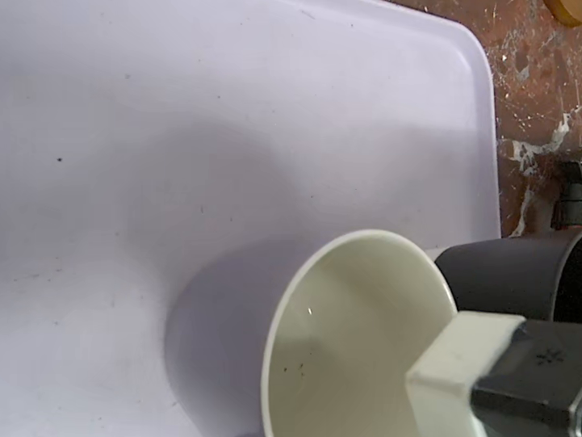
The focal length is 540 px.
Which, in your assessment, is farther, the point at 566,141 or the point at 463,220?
the point at 566,141

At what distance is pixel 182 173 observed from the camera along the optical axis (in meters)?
0.233

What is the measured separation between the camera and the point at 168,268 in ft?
0.744

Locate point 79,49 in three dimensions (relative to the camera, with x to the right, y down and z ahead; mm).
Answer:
(-81, -60, 210)

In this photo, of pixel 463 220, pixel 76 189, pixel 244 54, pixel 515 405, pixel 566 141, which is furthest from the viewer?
pixel 566 141

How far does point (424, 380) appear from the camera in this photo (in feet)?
0.438

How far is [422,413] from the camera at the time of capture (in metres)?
0.136

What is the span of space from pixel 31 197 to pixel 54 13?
6.5 centimetres

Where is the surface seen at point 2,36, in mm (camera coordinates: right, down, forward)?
(-102, -60, 193)

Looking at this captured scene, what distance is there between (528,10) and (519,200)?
136 millimetres

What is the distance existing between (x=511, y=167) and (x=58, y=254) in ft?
1.010

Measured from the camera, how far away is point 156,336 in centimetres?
22.2

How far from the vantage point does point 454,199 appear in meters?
0.340

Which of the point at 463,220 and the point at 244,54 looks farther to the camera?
the point at 463,220

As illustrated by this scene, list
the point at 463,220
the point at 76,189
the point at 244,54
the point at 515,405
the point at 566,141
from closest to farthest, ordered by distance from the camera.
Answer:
the point at 515,405, the point at 76,189, the point at 244,54, the point at 463,220, the point at 566,141

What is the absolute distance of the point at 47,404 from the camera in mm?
197

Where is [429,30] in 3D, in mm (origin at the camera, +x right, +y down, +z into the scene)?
(83, -105, 327)

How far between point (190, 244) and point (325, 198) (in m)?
0.079

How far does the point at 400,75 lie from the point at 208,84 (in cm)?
12.6

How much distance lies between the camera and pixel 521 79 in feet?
1.305

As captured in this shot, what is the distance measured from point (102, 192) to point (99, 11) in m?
0.066

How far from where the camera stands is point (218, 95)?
24.4 cm

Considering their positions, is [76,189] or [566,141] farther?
[566,141]
